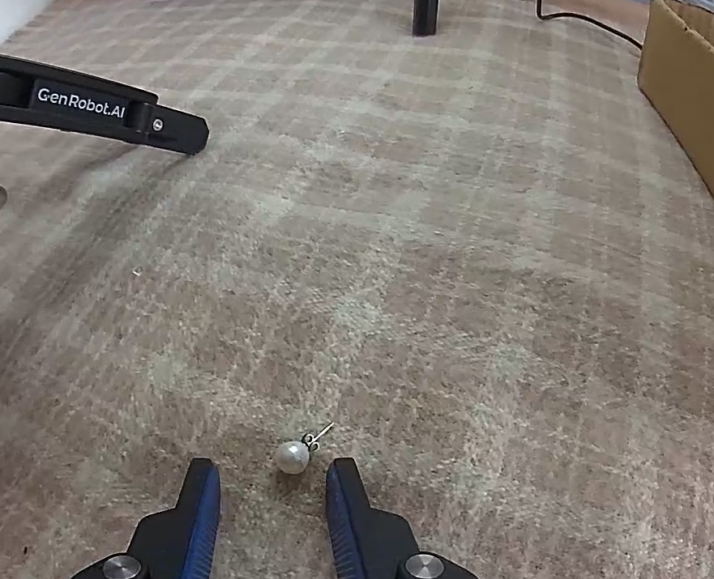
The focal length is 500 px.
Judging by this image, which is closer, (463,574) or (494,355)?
(463,574)

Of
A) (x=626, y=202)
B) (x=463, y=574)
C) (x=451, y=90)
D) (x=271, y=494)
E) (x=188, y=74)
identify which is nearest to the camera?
(x=463, y=574)

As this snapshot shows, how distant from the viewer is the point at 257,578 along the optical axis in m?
0.10

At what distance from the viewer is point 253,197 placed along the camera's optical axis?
192 mm

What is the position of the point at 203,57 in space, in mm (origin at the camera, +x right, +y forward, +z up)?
(-94, 293, 155)

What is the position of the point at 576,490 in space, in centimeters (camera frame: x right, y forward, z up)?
(6.0, 11.5, -5.0)

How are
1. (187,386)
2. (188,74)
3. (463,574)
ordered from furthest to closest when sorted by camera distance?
(188,74) > (187,386) > (463,574)

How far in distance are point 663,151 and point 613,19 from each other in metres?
0.22

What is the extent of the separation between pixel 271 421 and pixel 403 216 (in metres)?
0.09

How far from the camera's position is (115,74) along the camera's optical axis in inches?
11.62

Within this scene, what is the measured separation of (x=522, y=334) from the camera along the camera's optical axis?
14.6 centimetres

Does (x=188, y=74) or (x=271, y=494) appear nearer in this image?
(x=271, y=494)

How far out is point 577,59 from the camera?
0.907 ft

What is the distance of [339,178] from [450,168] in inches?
1.79

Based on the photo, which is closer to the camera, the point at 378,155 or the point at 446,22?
the point at 378,155

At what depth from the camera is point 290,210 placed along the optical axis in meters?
0.18

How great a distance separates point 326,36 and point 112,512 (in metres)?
0.30

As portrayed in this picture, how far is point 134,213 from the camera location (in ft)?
0.63

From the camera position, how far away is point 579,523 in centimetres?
10.9

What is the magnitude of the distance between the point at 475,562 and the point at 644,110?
25.4 cm

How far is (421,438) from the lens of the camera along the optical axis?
12.7cm

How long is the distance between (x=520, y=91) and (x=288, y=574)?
9.63 inches

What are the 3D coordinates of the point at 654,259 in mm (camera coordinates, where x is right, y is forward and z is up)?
(113, 164, 14)
